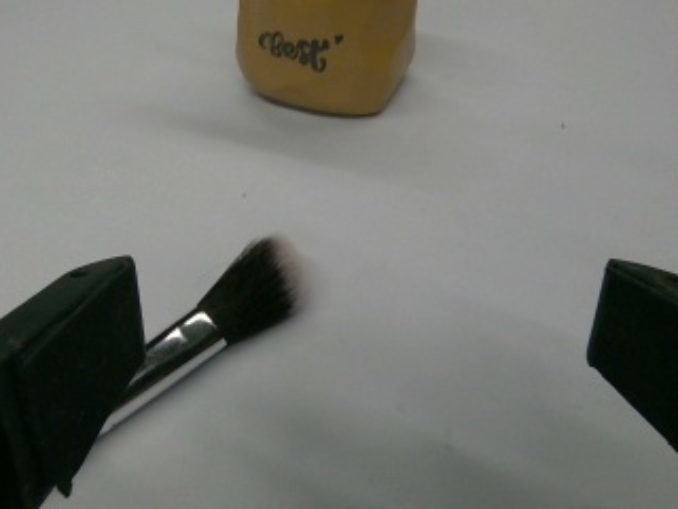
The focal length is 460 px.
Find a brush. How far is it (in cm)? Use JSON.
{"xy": [227, 312], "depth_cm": 13.5}
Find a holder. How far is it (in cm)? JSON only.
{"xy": [331, 51], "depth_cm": 18.7}
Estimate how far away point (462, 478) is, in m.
0.114
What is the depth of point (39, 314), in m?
0.065
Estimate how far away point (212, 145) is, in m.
0.206
